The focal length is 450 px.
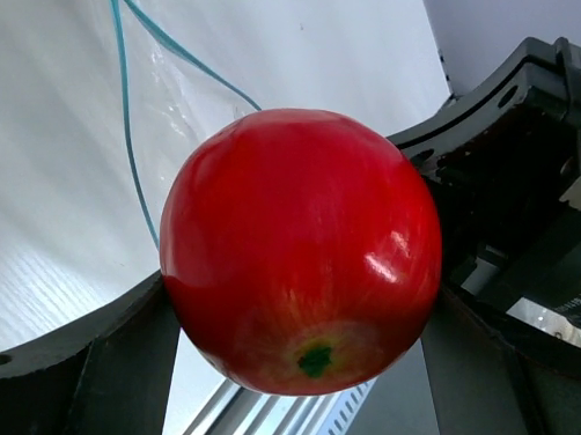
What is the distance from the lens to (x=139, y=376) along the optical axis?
10.2 centimetres

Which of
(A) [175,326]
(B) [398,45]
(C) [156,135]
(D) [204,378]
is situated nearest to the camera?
(A) [175,326]

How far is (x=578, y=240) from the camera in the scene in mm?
120

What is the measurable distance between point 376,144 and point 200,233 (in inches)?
1.96

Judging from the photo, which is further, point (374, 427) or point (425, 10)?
point (425, 10)

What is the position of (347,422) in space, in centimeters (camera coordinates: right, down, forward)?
(6.1, 21.8, 47.3)

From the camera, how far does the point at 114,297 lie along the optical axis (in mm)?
297

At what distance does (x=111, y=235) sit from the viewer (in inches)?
11.63

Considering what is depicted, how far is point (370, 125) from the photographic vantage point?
496mm

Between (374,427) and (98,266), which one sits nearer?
(98,266)

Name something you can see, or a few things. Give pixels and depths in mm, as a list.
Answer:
- glossy red apple [302, 248]: 99 mm

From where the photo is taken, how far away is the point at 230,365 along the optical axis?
4.40 inches

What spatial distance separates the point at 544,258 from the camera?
128mm

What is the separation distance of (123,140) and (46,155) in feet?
0.157

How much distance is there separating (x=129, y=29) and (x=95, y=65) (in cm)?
3.6

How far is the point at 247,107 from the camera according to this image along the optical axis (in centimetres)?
37.3

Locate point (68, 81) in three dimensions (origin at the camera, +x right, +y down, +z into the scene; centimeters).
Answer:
(-13.3, -8.2, 27.6)

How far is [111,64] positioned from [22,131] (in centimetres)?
7.1
